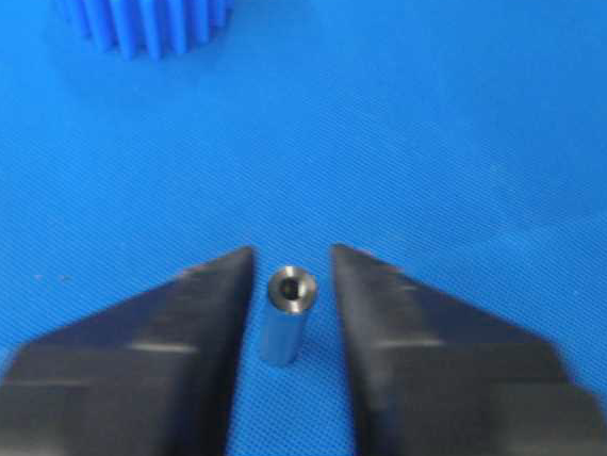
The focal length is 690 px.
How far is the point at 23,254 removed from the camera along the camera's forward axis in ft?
0.69

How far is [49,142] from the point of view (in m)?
0.23

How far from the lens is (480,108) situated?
0.26m

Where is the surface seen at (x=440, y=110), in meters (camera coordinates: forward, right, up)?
(0.253, 0.050, 0.043)

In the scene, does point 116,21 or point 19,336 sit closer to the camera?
point 19,336

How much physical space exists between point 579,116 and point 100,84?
17.4 centimetres

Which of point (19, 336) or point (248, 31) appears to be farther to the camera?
point (248, 31)

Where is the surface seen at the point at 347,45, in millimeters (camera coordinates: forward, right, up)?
(262, 17, 69)

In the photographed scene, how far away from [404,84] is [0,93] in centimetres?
14.2

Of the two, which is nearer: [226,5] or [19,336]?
[19,336]

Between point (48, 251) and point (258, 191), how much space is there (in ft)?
0.22

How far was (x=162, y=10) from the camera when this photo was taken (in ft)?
0.76

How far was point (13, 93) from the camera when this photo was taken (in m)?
0.24

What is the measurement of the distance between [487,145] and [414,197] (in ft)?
0.12

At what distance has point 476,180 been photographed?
240 mm

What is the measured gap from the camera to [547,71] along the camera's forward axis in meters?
0.27

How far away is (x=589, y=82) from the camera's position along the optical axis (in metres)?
0.27

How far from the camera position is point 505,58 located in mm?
268

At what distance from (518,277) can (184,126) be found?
122mm

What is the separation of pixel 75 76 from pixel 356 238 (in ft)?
0.37

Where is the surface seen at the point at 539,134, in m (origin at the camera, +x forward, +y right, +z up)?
(0.252, 0.086, 0.034)
